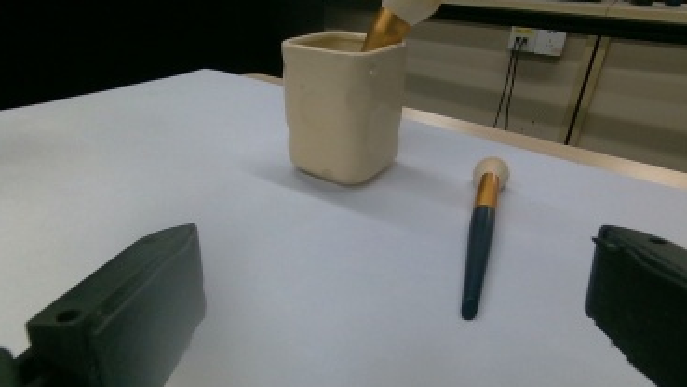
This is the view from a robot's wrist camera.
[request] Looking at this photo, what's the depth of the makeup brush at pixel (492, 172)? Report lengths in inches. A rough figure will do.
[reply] About 13 inches.
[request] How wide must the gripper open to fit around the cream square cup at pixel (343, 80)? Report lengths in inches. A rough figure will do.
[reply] About 4 inches.
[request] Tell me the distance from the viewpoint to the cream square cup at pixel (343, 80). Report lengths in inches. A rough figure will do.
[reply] About 11 inches from the camera.
